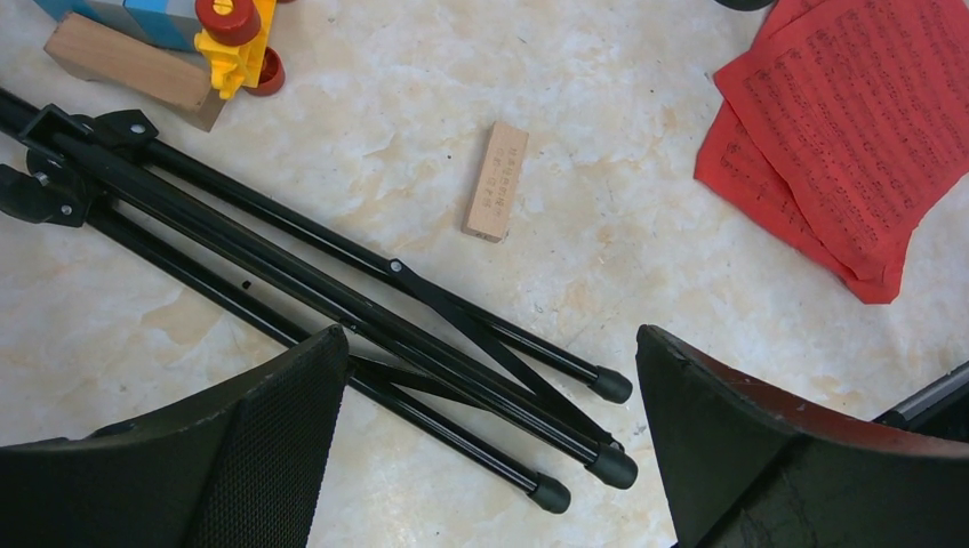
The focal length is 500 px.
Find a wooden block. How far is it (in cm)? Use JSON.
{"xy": [493, 199], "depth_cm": 31.0}
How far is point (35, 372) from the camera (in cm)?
24.2
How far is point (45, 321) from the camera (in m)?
0.247
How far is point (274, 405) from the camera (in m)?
0.098
